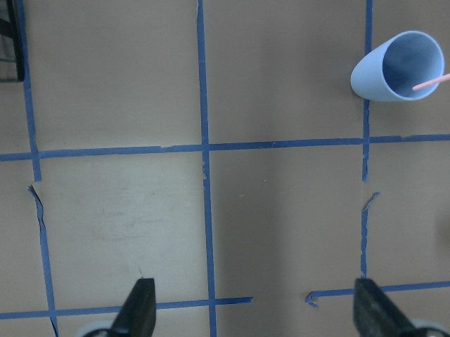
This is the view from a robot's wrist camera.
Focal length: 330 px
To be in line with the cup at (408, 60), the fingertips should slide 223 mm to the right.
Seen from the hand camera, aiming at the cup at (408, 60) calls for a shift up.
The fingertips would draw even with the cup at (408, 60) after a forward move of 287 mm.
